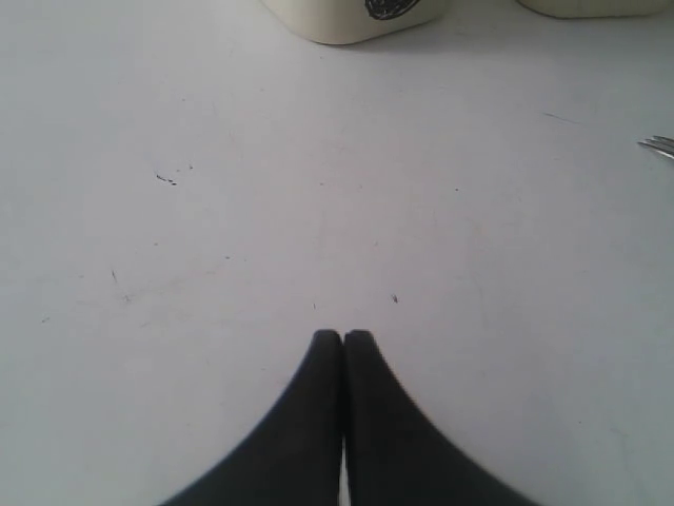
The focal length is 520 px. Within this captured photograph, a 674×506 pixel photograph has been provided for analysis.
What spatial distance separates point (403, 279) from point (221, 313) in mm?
83

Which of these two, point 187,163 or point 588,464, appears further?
point 187,163

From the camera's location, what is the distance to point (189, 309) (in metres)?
0.220

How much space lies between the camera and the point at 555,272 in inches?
9.86

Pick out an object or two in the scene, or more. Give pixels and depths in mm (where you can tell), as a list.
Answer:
- white bench [212, 211]: 258 mm
- fork [660, 146]

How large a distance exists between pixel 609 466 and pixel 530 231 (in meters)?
0.115

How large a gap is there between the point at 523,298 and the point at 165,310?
0.521ft

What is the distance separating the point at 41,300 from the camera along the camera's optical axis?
8.60 inches

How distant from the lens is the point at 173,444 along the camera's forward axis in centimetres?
18.3

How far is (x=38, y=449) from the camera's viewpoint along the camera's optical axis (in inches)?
7.04

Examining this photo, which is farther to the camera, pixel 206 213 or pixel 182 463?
pixel 206 213

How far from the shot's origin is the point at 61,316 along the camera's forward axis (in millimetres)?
214

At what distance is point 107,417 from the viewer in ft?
0.618

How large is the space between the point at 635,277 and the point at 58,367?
0.258 metres

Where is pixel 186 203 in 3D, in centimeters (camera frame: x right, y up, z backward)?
(-7.4, 1.3, -26.0)

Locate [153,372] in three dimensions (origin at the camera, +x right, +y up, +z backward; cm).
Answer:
(-7.0, -5.5, -20.1)

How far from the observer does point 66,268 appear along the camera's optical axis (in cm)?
23.0
